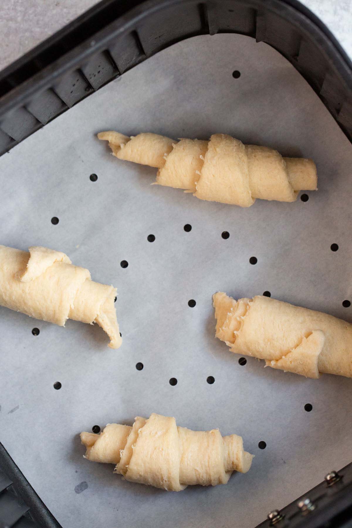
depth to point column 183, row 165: 355 mm
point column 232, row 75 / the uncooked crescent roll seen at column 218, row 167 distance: 53 mm
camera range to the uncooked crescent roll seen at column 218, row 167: 350 mm
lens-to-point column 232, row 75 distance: 364 mm
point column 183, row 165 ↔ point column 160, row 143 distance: 18 mm
